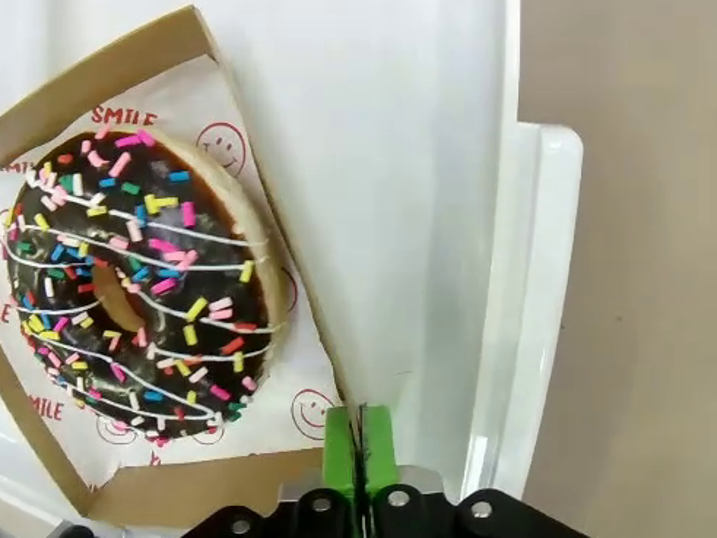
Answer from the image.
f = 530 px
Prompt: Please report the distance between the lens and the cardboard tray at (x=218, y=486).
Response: 17 centimeters

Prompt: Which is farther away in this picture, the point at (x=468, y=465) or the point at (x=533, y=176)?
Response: the point at (x=468, y=465)

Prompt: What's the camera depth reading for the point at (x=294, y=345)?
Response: 16 centimeters

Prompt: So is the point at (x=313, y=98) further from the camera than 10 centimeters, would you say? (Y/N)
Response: Y

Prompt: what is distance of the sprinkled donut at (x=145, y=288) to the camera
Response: 12 centimeters

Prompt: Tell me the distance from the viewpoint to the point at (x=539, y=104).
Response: 13 centimeters

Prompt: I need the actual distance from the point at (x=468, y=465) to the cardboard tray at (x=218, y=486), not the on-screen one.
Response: 8 centimeters

